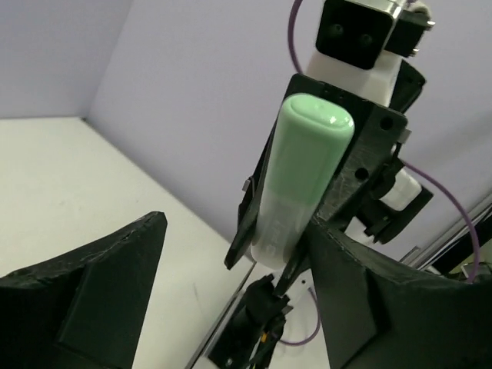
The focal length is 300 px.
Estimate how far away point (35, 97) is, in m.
0.770
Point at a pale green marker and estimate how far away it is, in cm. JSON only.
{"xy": [313, 134], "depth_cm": 8.8}
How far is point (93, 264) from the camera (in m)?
0.083
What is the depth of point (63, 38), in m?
0.722
